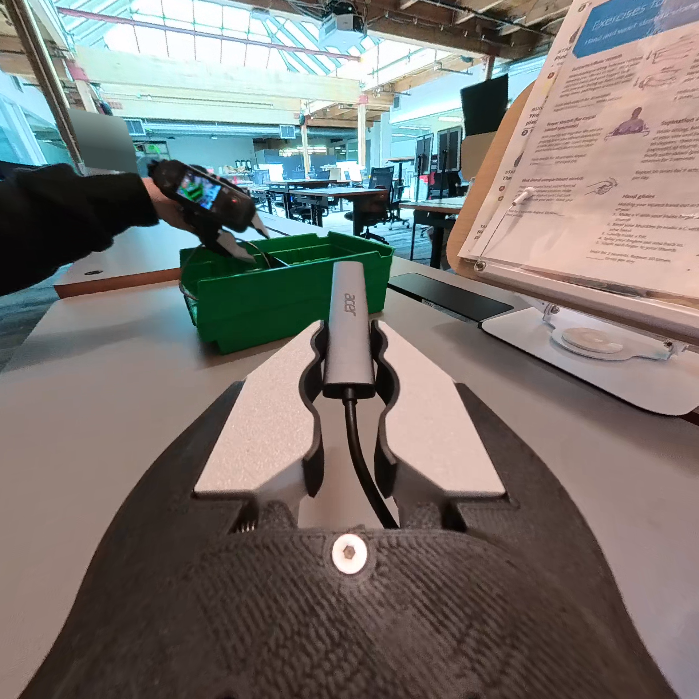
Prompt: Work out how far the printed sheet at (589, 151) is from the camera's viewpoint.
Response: 28.3 centimetres.

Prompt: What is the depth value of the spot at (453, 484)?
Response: 6.4 centimetres.

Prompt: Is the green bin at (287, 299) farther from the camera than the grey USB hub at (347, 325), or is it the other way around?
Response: The green bin.

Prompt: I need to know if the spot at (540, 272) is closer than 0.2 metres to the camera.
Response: No.

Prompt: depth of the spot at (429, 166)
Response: 270.0 centimetres.

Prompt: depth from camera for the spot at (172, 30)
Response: 468.4 centimetres.

